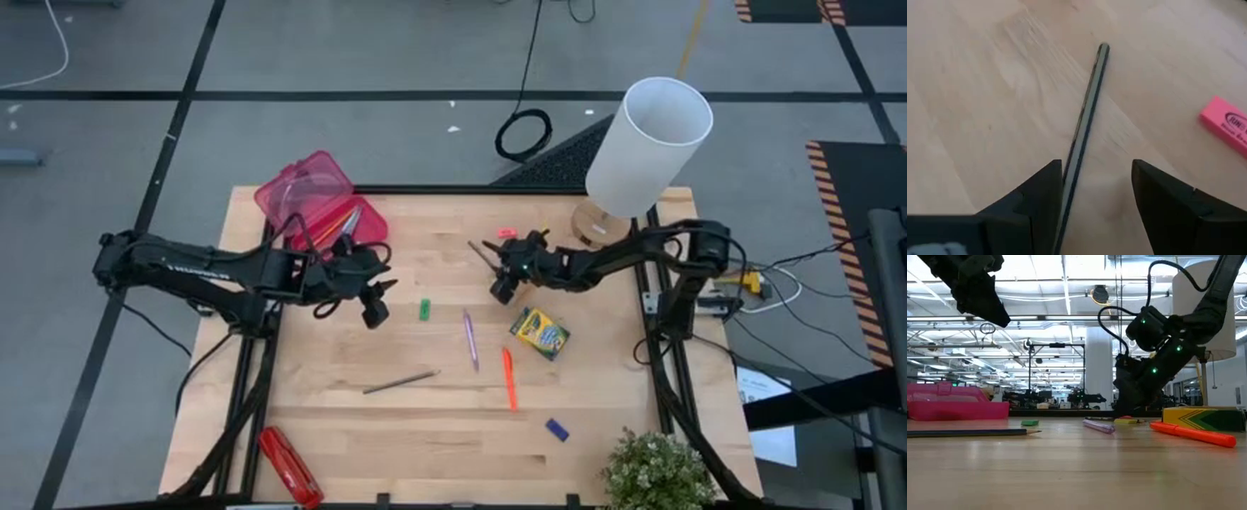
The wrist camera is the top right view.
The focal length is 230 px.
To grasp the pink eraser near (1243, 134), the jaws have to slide right.
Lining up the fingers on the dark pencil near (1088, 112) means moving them 0.3 cm left and 1.7 cm up.
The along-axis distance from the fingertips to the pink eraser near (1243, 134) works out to 2.1 cm.
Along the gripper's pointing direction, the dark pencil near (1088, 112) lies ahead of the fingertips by 3.2 cm.
